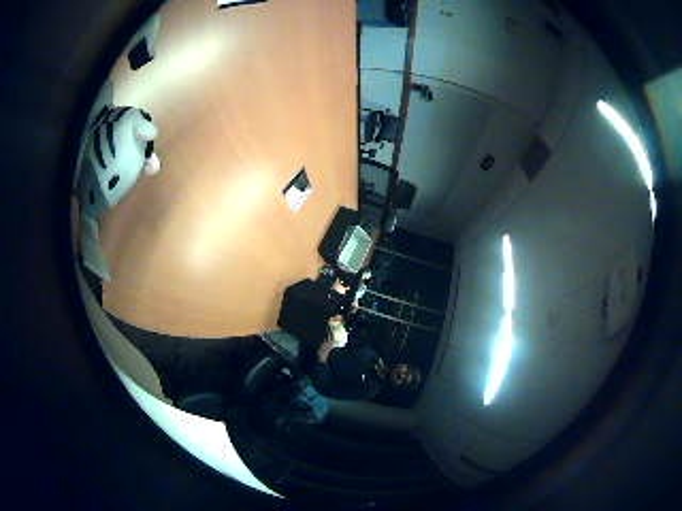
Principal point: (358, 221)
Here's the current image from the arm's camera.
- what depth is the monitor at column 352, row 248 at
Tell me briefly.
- The depth is 1.30 metres.
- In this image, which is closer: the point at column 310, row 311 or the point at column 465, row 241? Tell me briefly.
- That would be the point at column 310, row 311.
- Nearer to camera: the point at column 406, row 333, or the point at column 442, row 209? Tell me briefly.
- It's the point at column 442, row 209.
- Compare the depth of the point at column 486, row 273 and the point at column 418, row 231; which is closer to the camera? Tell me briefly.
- That would be the point at column 486, row 273.
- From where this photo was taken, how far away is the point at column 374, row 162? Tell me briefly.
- Looks like 1.45 metres.
